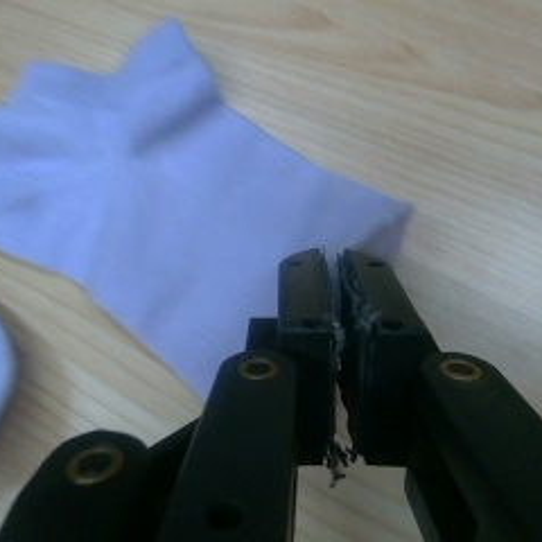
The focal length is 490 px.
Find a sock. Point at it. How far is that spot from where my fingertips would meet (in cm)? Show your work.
Where the fingertips would meet: pixel (320, 299), depth ~ 11.2 cm
Sock: pixel (134, 188), depth ~ 17.2 cm
Ahead = object depth - fingertip depth = 17.2 - 11.2 = 6.0 cm
Right of the fingertips ~ -6.1 cm
Down from the fingertips ~ -3.5 cm
Straight-line distance = sqrt(ahead**2 + right**2 + down**2) = sqrt(6.0**2 + (-6.1)**2 + (-3.5)**2) = 9.2 cm
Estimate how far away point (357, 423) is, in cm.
8.0
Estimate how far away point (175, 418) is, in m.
0.153
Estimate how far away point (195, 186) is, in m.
0.171
